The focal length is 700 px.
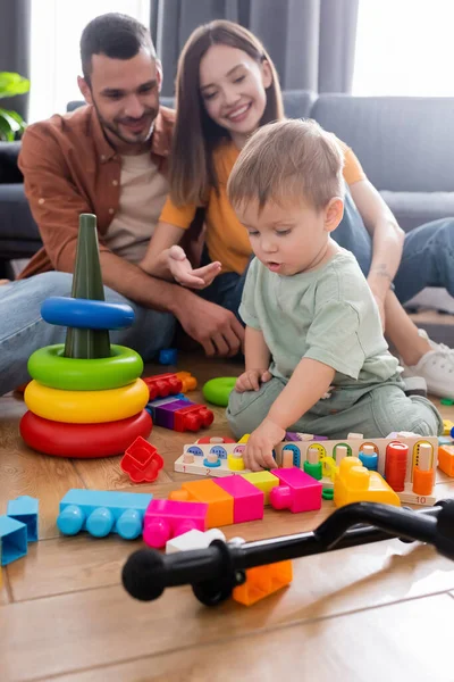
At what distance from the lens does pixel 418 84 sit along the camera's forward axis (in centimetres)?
313

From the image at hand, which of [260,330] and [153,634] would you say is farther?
[260,330]

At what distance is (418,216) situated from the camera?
7.57 feet

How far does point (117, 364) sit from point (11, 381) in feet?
0.87

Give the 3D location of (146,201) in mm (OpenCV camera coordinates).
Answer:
(-196, -341, 1721)

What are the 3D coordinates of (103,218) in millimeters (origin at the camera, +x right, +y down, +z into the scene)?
(-297, -294, 1692)

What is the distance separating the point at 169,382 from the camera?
1425 millimetres

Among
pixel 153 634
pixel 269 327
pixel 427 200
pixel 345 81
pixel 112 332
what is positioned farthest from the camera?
pixel 345 81

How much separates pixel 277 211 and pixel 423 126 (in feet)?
6.15

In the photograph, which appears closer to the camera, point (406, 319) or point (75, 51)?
point (406, 319)

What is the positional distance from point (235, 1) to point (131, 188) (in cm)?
205

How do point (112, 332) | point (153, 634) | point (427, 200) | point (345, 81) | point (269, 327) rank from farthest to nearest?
point (345, 81), point (427, 200), point (112, 332), point (269, 327), point (153, 634)

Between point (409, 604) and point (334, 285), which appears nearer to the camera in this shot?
point (409, 604)

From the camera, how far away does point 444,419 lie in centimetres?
136

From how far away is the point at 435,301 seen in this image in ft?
8.50

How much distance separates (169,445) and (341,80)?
263 centimetres

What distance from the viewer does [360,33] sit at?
3.29m

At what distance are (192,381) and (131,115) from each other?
1.99 ft

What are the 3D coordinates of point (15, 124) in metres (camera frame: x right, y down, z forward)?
(-0.98, -1.01, 3.27)

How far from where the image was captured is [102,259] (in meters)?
1.58

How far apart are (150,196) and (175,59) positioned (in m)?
2.00

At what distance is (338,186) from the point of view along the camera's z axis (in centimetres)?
106

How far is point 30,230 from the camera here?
2646mm
